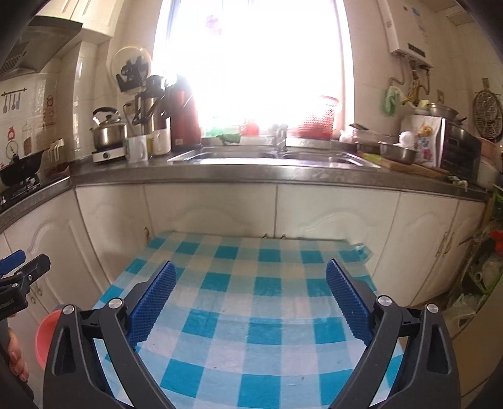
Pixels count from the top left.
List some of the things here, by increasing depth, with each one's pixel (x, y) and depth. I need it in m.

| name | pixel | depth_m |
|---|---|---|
| blue checkered tablecloth | [245, 322] | 0.294 |
| stainless steel bowl | [395, 153] | 0.564 |
| white mug | [136, 146] | 0.581 |
| white mug | [161, 144] | 0.683 |
| stainless steel kettle | [111, 133] | 0.700 |
| stainless steel kettle | [149, 113] | 0.743 |
| red thermos | [185, 131] | 0.810 |
| red plastic basket | [317, 123] | 0.850 |
| metal sink | [232, 154] | 0.864 |

